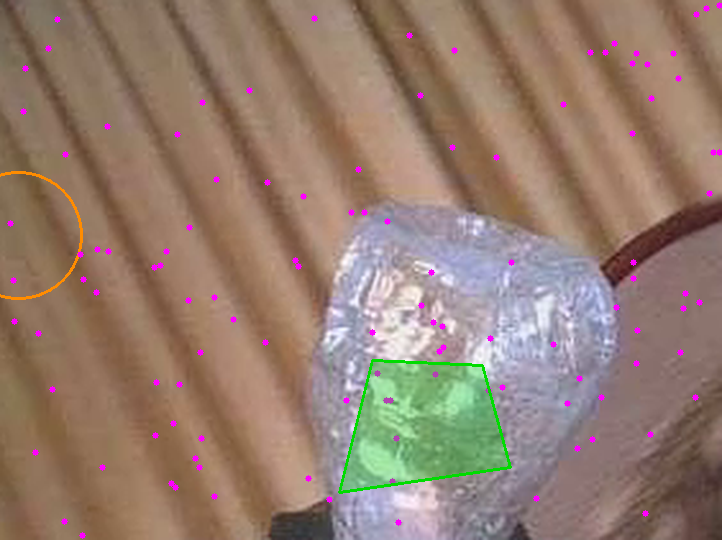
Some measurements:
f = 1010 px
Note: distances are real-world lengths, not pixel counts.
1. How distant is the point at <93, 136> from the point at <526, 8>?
Around 0.81 m.
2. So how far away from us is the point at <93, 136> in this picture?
It's roughly 1.85 m from the lens.
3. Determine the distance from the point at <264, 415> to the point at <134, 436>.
Around 0.24 m, point to point.
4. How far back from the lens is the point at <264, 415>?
1.79 m, roughly.
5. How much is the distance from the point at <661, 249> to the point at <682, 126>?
Estimated: 0.48 m.
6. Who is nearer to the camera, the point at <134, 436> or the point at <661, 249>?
Pretty sure it's the point at <661, 249>.
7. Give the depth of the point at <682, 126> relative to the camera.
The camera is 1.73 m from the point at <682, 126>.
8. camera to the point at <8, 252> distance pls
The point at <8, 252> sits about 1.86 m away.
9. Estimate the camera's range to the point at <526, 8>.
Somewhere near 1.76 m.
